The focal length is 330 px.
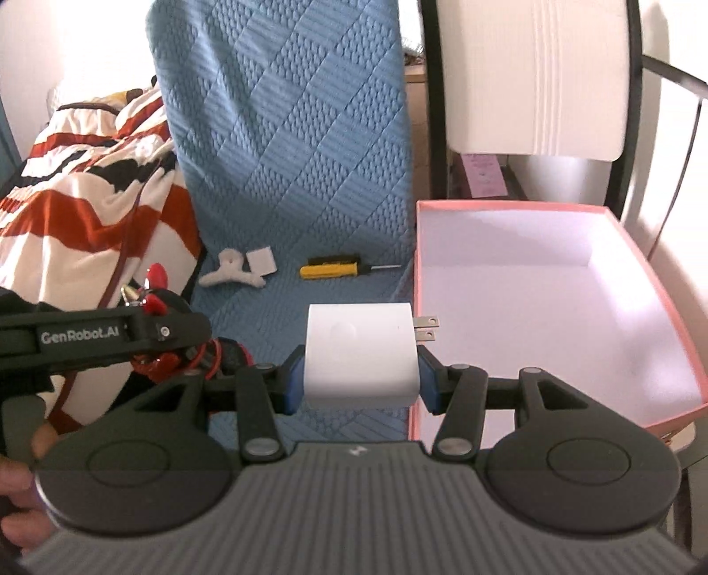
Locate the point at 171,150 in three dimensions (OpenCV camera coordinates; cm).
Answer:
(-40.0, -27.1, 58.9)

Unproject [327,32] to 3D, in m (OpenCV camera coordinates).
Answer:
(-0.038, -0.298, 0.320)

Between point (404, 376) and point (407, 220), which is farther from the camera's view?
point (407, 220)

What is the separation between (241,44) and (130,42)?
138.1 cm

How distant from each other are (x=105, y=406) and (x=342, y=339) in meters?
0.379

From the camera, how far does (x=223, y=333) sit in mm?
470

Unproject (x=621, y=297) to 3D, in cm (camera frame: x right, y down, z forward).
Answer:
(37.5, 3.1, 35.9)

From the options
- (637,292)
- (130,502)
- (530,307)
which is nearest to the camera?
(130,502)

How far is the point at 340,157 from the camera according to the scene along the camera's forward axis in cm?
42.6

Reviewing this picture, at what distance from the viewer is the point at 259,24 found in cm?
32.0

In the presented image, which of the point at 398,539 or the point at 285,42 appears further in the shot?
the point at 285,42

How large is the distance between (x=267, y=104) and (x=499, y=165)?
1.188 metres

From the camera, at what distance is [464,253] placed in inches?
18.90

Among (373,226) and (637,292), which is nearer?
(637,292)

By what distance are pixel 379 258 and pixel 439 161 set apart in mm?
181

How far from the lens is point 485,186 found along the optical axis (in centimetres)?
117.5

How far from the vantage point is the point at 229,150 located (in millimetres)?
438

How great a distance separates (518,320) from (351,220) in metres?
0.281

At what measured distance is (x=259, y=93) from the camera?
381 mm

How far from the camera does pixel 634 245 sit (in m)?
0.326

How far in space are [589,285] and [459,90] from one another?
35.2 cm

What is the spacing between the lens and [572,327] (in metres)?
0.385

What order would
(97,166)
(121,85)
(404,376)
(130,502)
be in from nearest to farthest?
1. (130,502)
2. (404,376)
3. (97,166)
4. (121,85)
